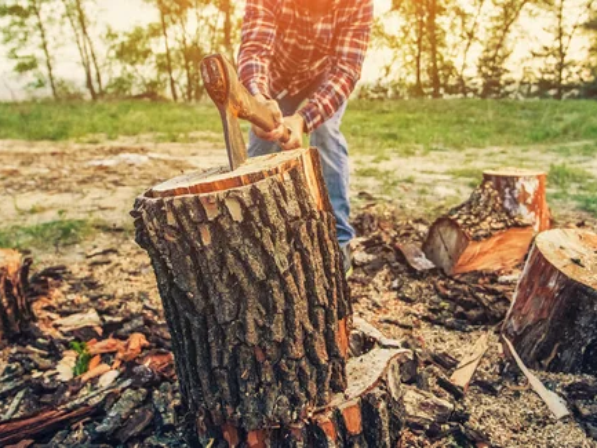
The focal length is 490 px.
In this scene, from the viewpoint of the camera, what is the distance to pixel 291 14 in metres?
3.17

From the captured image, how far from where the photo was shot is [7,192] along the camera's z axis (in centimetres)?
636

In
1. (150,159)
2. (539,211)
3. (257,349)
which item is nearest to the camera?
(257,349)

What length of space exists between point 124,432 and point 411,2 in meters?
28.5

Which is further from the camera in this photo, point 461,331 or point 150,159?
point 150,159

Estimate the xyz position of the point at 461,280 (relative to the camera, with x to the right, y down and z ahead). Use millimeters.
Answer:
(1171, 408, 3589)

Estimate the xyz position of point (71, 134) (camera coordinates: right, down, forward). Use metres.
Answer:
(-5.05, -1.99, 10.67)

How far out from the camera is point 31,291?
346 cm

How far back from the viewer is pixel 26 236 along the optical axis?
4.67 meters

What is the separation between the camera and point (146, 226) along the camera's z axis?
64.0 inches

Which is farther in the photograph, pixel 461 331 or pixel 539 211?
pixel 539 211

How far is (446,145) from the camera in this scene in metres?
10.3

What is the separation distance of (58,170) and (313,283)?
6956 millimetres

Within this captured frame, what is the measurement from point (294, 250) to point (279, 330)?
11.1 inches

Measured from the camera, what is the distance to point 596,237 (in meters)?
2.98

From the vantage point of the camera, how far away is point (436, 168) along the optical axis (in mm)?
7760

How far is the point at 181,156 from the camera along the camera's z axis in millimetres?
8639

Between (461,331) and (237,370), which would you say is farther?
(461,331)

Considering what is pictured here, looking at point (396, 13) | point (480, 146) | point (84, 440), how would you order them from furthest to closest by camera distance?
point (396, 13)
point (480, 146)
point (84, 440)

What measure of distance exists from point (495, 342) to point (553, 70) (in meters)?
28.8

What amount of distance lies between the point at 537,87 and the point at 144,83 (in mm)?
24602

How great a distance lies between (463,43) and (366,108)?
14802 mm

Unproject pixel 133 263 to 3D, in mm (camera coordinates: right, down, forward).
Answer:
(-1387, 335, 4047)
